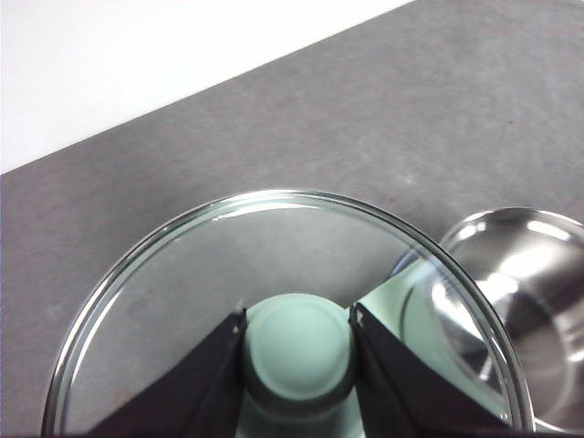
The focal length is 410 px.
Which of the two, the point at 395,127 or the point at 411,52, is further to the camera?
the point at 411,52

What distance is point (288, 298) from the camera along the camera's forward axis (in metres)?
0.109

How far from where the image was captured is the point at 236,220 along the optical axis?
0.169 meters

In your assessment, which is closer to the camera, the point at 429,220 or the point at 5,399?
the point at 5,399

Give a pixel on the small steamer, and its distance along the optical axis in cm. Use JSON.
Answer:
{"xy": [534, 302], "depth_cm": 35.3}

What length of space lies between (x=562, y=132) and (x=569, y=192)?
0.343 feet

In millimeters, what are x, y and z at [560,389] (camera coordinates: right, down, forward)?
(210, 136, 332)

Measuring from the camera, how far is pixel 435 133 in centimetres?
54.6

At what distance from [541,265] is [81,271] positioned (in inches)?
16.76

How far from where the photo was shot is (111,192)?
475 mm

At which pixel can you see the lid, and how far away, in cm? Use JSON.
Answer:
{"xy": [182, 302], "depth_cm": 15.2}

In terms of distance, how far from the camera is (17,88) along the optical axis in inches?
16.29

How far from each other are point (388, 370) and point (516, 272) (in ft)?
1.022

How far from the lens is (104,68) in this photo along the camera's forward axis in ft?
1.499

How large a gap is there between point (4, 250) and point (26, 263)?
0.102 ft

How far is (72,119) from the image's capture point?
0.482 meters

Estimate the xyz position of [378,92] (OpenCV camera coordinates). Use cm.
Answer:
(11.2, -17.9, 58.6)

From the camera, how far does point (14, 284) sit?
411 mm

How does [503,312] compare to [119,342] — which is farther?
[503,312]
